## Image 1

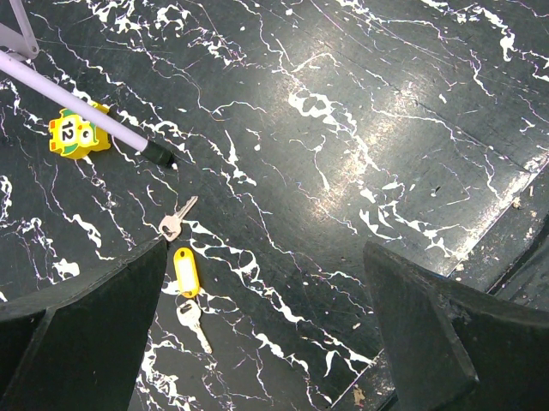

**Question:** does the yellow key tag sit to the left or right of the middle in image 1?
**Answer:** left

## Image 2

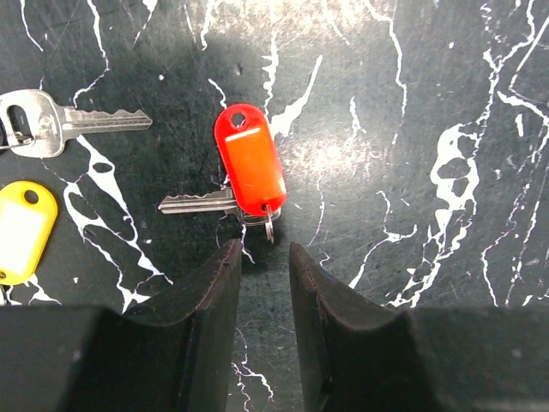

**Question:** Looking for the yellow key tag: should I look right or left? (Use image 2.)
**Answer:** left

